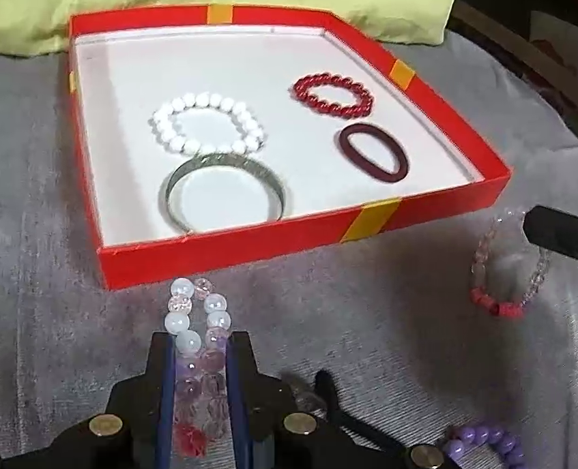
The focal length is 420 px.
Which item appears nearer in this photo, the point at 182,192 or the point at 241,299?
the point at 241,299

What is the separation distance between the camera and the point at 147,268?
0.171m

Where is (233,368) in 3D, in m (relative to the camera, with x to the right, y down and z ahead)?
(-0.013, 0.034, 0.102)

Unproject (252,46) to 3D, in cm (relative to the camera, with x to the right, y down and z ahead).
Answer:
(-2.7, -17.0, 35.2)

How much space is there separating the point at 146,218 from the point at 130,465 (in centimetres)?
15.0

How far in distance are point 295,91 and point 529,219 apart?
189 mm

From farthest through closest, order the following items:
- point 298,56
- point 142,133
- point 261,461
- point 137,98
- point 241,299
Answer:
point 298,56 → point 137,98 → point 142,133 → point 241,299 → point 261,461

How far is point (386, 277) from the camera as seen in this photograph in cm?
21.3

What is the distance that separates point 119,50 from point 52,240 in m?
0.204

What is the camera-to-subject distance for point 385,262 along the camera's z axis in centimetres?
22.1

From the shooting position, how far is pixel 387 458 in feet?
0.244

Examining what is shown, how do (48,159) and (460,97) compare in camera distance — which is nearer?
(48,159)

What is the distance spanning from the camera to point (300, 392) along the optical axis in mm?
162

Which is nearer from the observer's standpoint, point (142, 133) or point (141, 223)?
point (141, 223)

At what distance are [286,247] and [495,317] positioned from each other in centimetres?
12.7

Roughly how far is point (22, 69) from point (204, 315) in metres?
0.295

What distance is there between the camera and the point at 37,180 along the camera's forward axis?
20.3 centimetres

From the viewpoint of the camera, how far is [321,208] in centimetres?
23.1

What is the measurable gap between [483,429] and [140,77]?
311 millimetres

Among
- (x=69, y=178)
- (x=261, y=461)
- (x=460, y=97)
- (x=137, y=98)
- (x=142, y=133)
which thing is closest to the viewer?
(x=261, y=461)

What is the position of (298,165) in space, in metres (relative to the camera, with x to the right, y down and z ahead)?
(0.006, -0.041, 0.250)

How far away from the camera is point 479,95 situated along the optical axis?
1.471 ft

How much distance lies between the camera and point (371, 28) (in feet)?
1.471
